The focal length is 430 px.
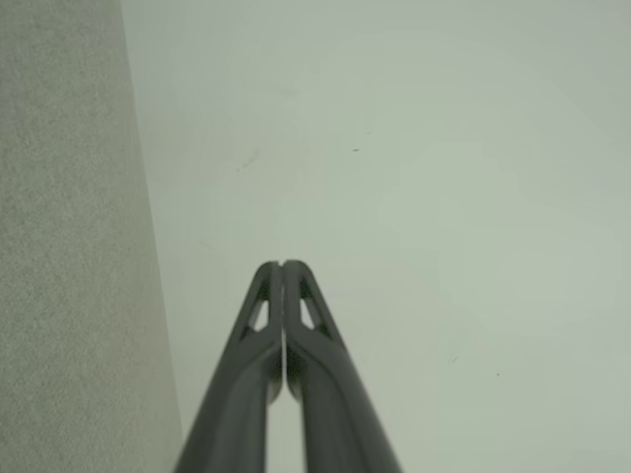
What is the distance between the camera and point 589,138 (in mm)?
633

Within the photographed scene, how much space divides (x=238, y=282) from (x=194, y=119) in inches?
10.93

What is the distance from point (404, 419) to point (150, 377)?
66.4 cm

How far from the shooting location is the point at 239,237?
2.240ft

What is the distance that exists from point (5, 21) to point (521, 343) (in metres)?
0.848

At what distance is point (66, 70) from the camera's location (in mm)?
212

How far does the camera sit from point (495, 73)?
58.4cm

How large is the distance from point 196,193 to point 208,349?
1.014 feet

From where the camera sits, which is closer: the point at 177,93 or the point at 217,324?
the point at 177,93

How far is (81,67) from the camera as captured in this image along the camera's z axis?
23.0 centimetres

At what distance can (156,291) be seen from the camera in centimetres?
38.0

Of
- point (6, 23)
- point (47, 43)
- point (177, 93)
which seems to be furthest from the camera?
point (177, 93)

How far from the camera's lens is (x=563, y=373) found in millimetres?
832

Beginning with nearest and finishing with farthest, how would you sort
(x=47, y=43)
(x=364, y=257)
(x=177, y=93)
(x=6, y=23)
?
(x=6, y=23) < (x=47, y=43) < (x=177, y=93) < (x=364, y=257)

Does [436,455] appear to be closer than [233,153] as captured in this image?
No

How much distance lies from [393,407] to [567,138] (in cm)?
56.6

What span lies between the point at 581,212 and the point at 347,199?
0.356 meters

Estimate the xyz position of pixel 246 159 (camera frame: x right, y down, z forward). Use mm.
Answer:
(-103, -113, 621)

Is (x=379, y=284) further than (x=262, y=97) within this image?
Yes

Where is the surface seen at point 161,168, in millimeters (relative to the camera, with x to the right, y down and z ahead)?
(-231, -101, 619)

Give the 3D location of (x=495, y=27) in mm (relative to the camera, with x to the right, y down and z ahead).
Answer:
(229, -268, 556)

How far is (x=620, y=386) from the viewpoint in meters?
0.848

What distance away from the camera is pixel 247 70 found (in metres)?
0.560
